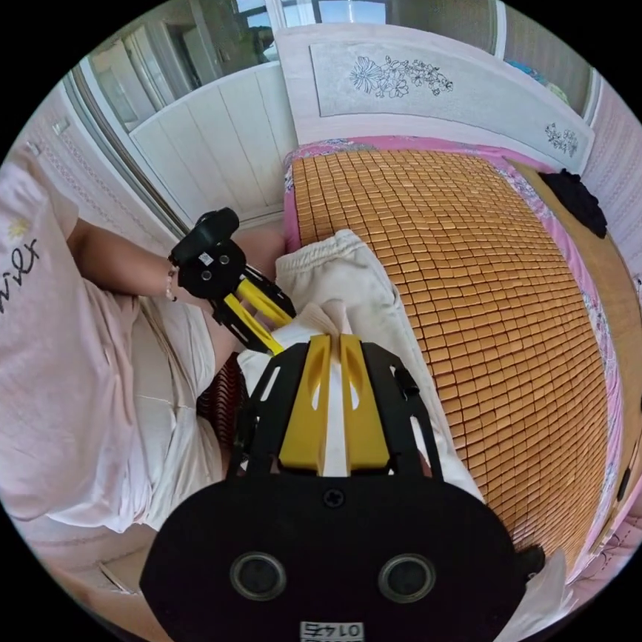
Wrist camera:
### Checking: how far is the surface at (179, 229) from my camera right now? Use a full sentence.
The depth of the surface at (179, 229) is 102 cm.

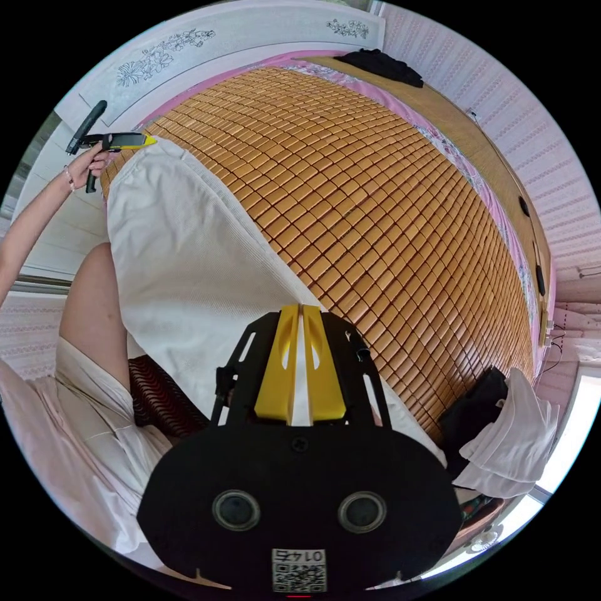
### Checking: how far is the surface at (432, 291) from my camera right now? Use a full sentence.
The depth of the surface at (432, 291) is 27 cm.

